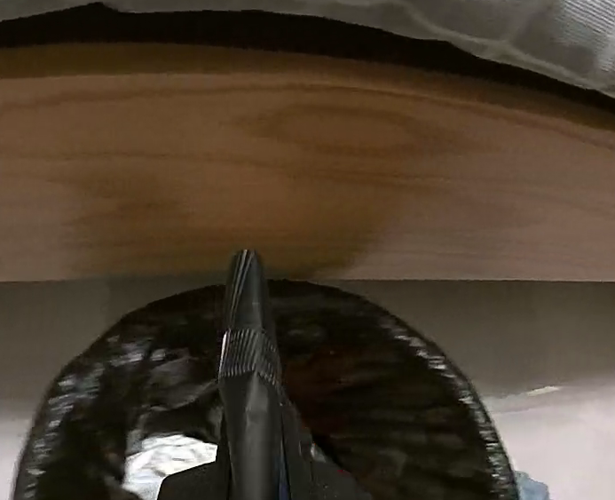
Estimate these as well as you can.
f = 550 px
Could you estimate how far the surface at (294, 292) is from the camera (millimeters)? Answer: 301 millimeters.
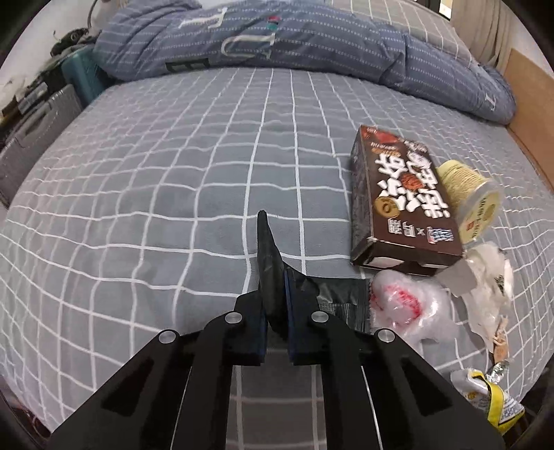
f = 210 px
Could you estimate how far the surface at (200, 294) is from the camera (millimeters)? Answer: 144 millimeters.
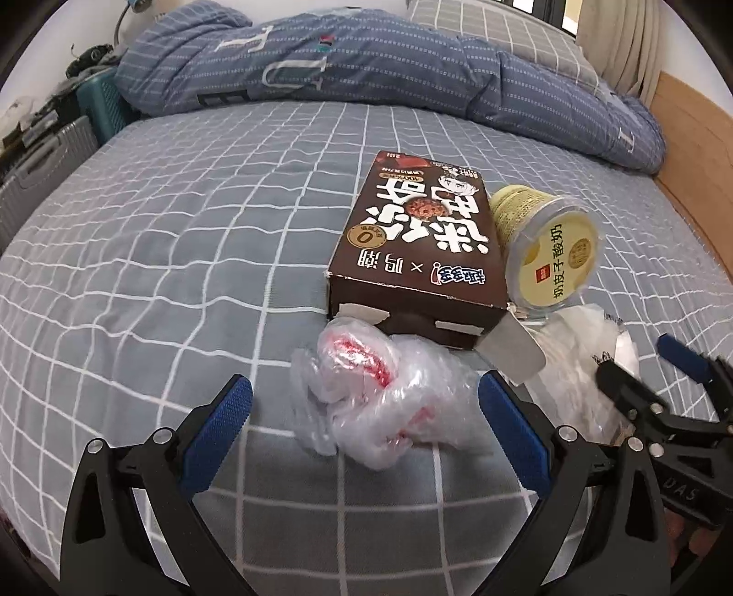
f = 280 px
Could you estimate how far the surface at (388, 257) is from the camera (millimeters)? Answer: 138 millimeters.
